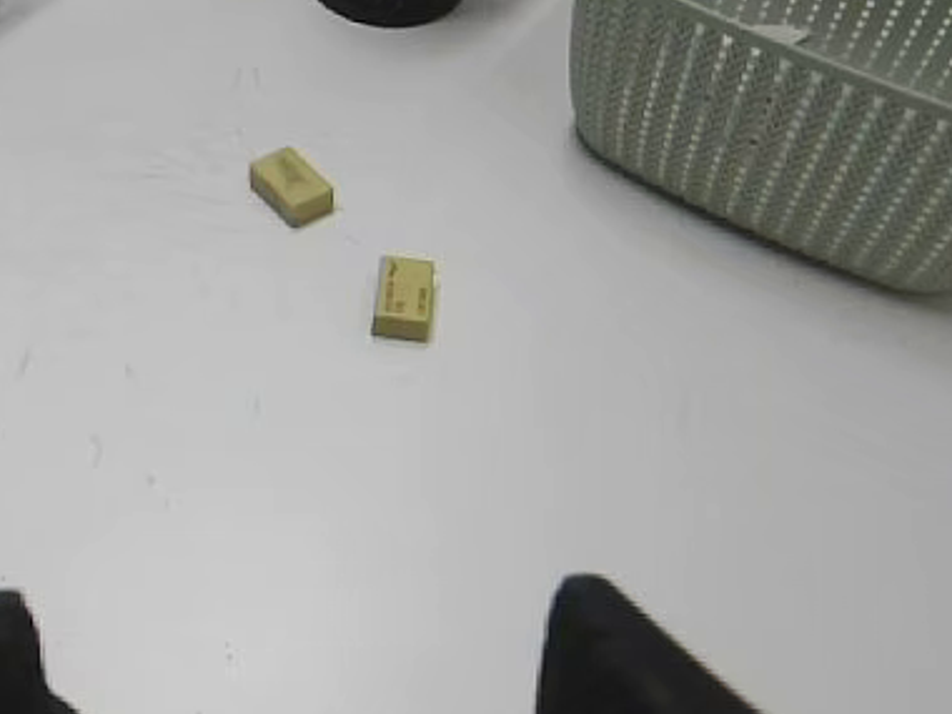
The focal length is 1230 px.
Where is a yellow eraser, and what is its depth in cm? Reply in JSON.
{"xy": [291, 186], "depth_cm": 48.8}
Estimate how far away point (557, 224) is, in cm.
49.6
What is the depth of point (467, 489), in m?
0.41
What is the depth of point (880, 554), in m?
0.40
